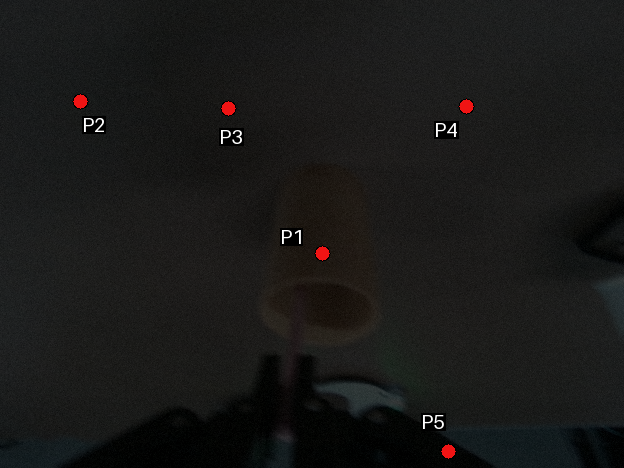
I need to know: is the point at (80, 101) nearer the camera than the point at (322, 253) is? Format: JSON {"result": false}
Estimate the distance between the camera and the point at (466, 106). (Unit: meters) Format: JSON {"result_m": 0.285}
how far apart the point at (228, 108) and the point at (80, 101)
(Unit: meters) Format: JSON {"result_m": 0.116}
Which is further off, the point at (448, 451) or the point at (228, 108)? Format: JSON {"result": "point at (228, 108)"}
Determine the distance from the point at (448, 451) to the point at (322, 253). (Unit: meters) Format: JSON {"result_m": 0.163}
